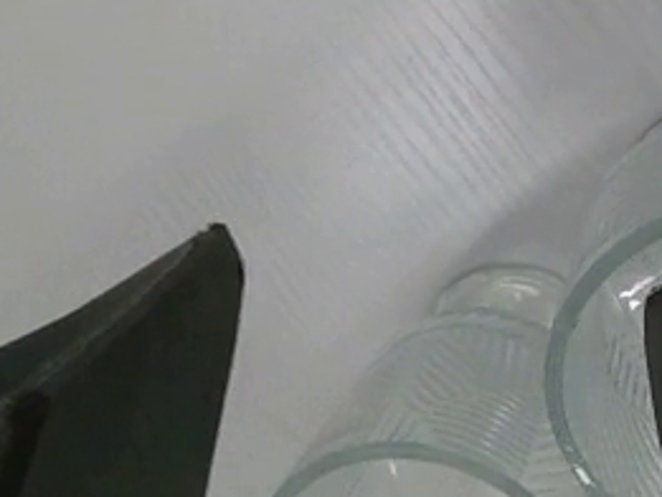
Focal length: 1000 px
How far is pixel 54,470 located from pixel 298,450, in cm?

about 23.9 centimetres

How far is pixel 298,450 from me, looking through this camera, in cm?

about 32.6 centimetres

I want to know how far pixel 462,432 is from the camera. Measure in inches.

about 7.4 inches

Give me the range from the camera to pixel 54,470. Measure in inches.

about 3.6 inches

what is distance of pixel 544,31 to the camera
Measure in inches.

about 10.0 inches

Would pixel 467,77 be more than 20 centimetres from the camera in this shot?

yes

